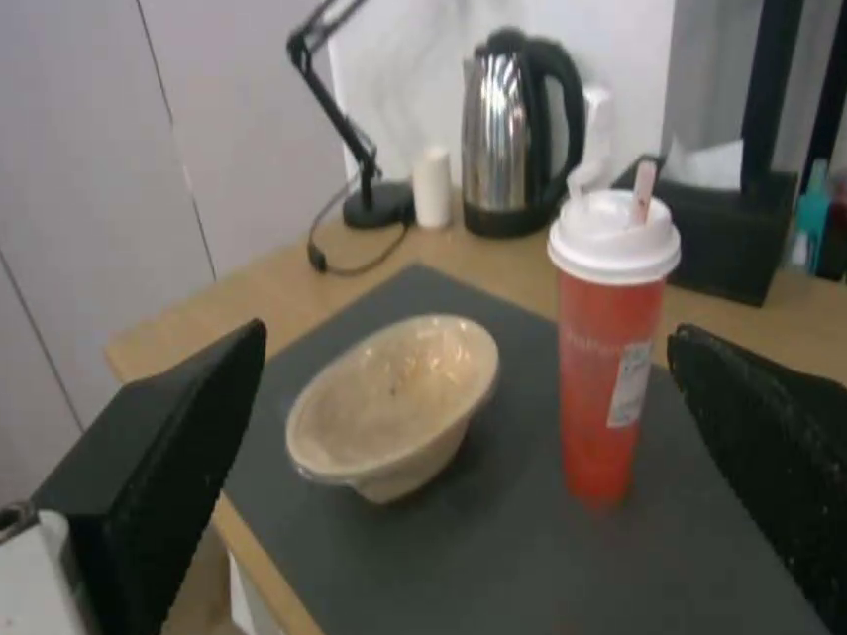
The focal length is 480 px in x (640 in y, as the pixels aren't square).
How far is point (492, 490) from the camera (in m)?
0.44
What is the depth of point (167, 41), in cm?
107.0
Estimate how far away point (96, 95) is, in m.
1.03
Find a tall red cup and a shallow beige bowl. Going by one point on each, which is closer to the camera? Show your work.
Tall red cup: at (614, 260), depth: about 31.5 cm
Shallow beige bowl: at (376, 423), depth: about 48.6 cm
Comparison: 31.5 < 48.6
Closer: tall red cup
